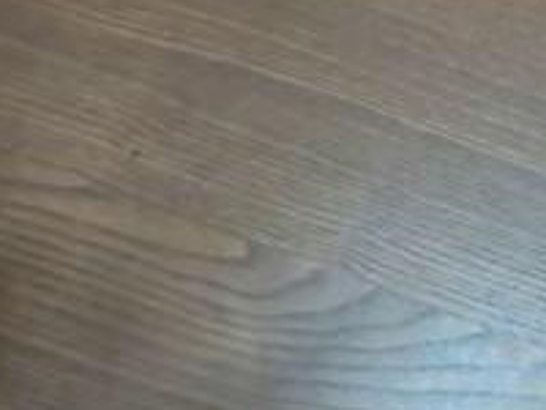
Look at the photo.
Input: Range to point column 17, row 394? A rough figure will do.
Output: About 17in
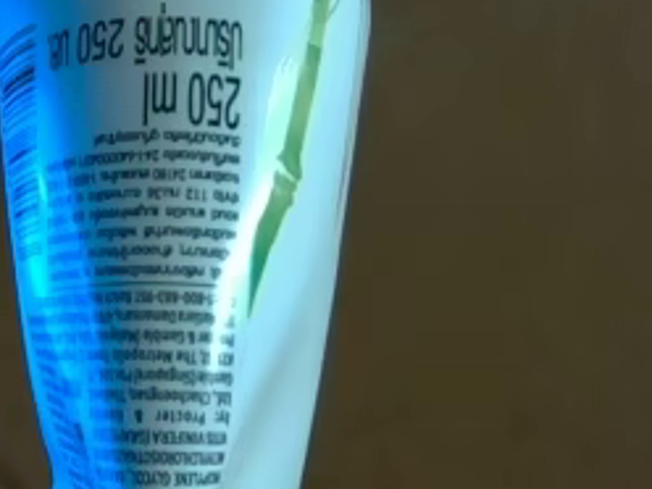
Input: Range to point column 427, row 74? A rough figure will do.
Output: About 8in
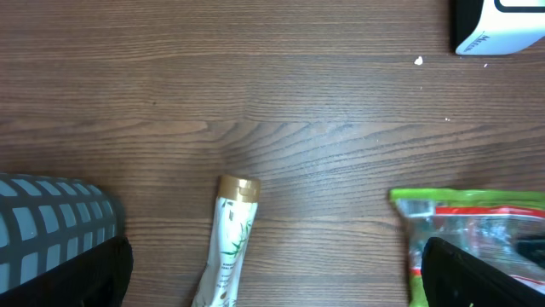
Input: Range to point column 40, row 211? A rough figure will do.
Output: About 8in
